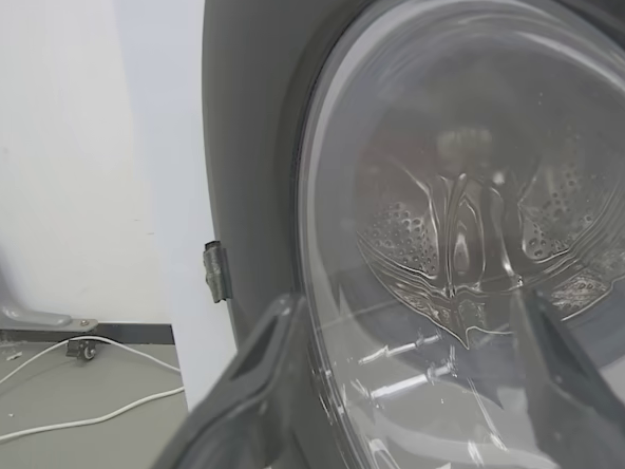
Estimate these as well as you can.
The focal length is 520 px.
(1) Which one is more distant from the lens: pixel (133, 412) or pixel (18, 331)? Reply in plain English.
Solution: Comparing pixel (133, 412) with pixel (18, 331), the object at greater depth is pixel (18, 331).
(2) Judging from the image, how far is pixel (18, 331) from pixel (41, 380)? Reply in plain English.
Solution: distance from pixel (18, 331) to pixel (41, 380) is roughly 18.0 cm
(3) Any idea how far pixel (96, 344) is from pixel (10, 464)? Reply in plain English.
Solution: Pixel (96, 344) and pixel (10, 464) sit about 33.6 cm from each other.
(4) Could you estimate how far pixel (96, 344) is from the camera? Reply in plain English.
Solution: The distance from the camera to pixel (96, 344) is 123.3 cm.
